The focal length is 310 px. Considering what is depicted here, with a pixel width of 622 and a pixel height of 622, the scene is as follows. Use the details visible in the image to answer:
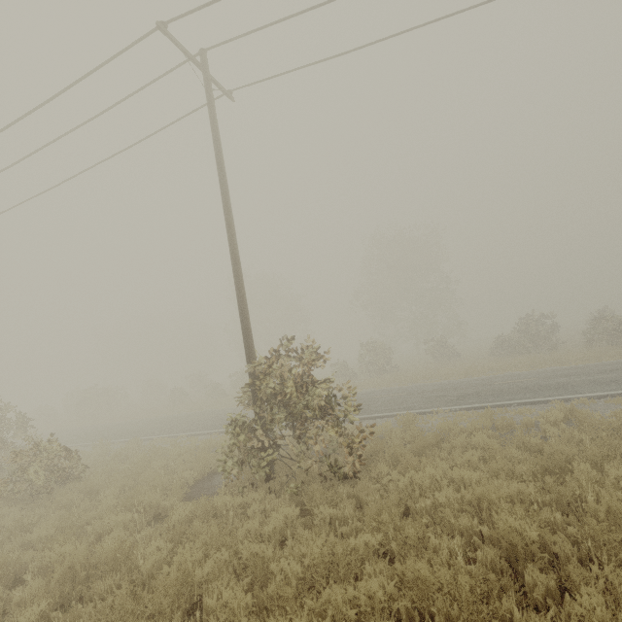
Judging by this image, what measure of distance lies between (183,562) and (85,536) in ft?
11.5

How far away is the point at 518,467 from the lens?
6320 millimetres

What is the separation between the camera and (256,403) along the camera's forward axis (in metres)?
7.92

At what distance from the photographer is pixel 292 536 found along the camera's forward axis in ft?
19.0

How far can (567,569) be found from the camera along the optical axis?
368 cm

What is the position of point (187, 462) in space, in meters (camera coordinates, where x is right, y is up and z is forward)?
(-4.31, -5.26, 10.83)

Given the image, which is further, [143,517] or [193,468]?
[193,468]

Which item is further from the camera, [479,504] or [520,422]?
[520,422]

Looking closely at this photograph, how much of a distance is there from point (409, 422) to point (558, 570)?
6545 mm

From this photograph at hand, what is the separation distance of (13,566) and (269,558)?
5.31 meters

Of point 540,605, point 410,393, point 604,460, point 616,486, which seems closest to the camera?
point 540,605

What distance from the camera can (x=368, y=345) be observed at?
28766mm

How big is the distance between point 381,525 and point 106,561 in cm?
479

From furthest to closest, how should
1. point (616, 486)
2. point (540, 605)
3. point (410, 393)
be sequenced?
point (410, 393), point (616, 486), point (540, 605)

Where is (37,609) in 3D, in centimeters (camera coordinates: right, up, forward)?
(-387, -423, 440)

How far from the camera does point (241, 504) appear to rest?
707cm

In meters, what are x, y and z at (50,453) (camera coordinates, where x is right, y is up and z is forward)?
(-7.93, -4.33, 9.45)

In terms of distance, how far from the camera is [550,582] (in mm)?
3631

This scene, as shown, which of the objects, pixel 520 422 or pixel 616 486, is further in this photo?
pixel 520 422

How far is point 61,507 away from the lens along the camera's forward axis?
8328 mm
